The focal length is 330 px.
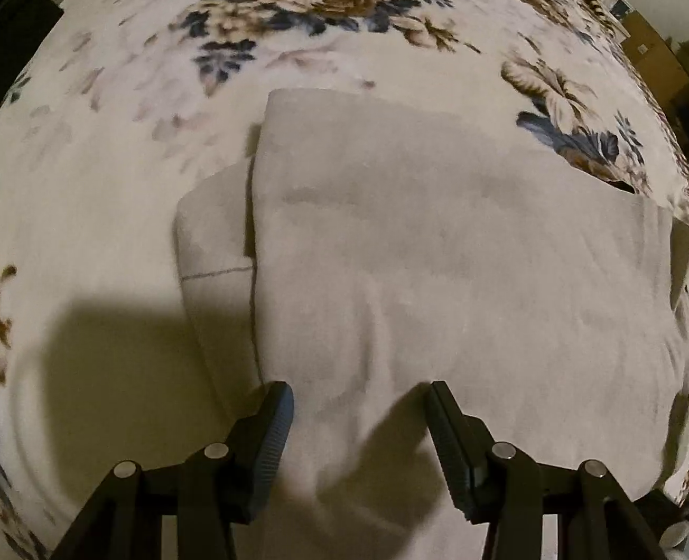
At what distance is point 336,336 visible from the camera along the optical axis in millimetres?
116

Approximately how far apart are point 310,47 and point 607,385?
25.7 centimetres

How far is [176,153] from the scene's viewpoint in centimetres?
12.9

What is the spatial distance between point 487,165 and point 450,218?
0.129 feet

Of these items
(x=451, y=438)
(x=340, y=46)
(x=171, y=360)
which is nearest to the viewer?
(x=451, y=438)

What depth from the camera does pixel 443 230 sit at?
0.132 m

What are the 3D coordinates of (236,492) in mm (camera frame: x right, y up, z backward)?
(-27, -51, -63)

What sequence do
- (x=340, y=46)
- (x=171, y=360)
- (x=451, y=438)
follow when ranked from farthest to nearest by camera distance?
(x=340, y=46), (x=171, y=360), (x=451, y=438)

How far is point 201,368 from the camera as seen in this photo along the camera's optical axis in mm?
114

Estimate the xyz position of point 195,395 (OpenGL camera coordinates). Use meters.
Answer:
(-0.059, -0.044, -0.111)

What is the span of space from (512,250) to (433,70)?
12.4 centimetres

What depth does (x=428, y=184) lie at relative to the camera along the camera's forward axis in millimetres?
134

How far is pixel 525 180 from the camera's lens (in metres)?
0.145

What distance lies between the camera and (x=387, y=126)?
0.446ft

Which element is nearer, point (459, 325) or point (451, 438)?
point (451, 438)

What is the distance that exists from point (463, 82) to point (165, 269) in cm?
19.9

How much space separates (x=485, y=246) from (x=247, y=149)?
11.6 cm

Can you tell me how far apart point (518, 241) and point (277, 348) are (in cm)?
11.8

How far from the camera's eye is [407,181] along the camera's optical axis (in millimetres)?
132

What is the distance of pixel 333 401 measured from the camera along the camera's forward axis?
0.365 ft

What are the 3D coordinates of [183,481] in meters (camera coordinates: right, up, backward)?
(-0.038, -0.046, -0.058)

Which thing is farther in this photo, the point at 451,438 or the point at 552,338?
the point at 552,338

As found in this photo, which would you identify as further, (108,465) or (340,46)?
(340,46)
